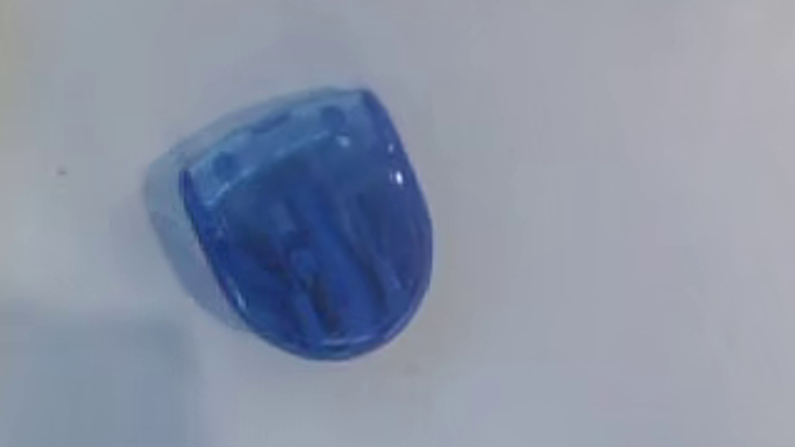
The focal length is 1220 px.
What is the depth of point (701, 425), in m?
0.226
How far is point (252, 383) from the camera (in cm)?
21.5
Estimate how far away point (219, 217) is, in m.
0.194
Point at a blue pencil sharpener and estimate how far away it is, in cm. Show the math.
Pixel: (306, 227)
Edge pixels: (210, 271), (418, 184)
Span in the image = sqrt((418 - 210)^2 + (271 - 184)^2) = 225 px
True span: about 3.6 cm
Distance from the camera = focal length * true span / span in the image = 1220 * 3.6 / 225 = 19.5 cm
